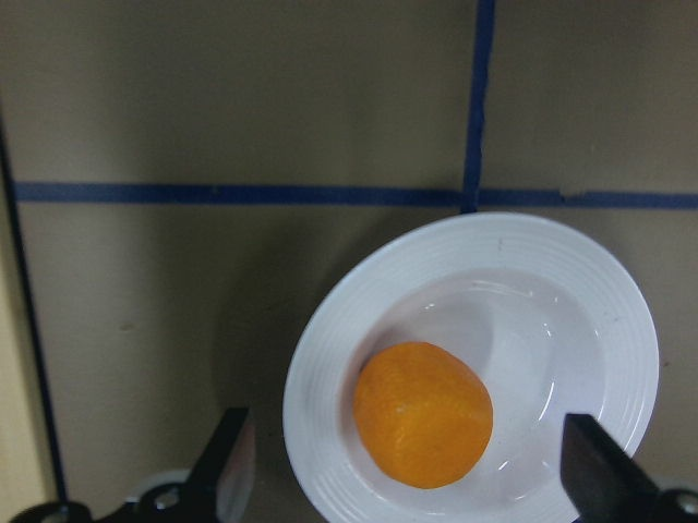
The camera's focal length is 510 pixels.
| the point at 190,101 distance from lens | 9.9 in. |
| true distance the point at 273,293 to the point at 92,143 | 4.7 in. |
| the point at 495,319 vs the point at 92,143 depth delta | 2.0 in. |
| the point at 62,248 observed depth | 10.4 in. |
